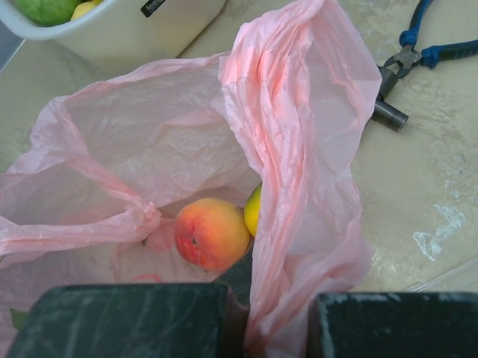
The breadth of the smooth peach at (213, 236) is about 7.5 centimeters.
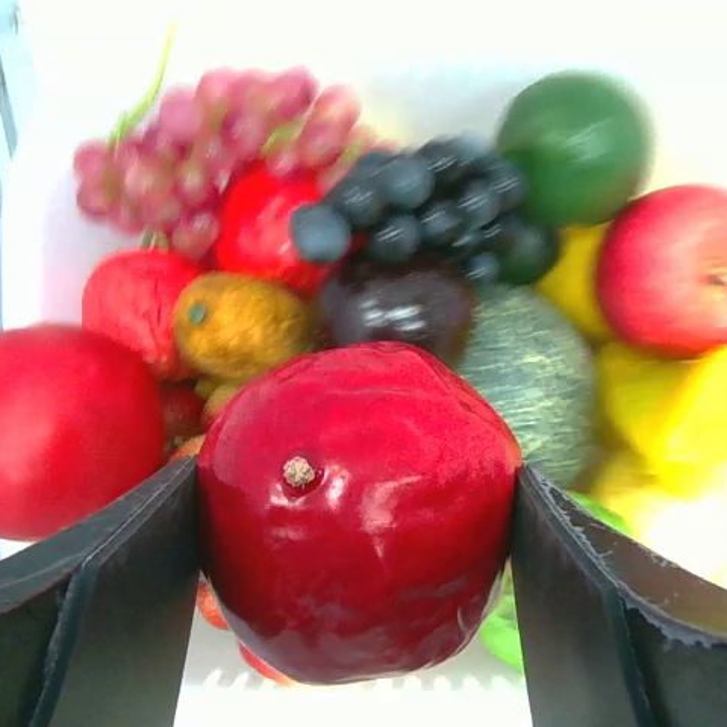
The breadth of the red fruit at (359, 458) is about 6.1 centimeters.
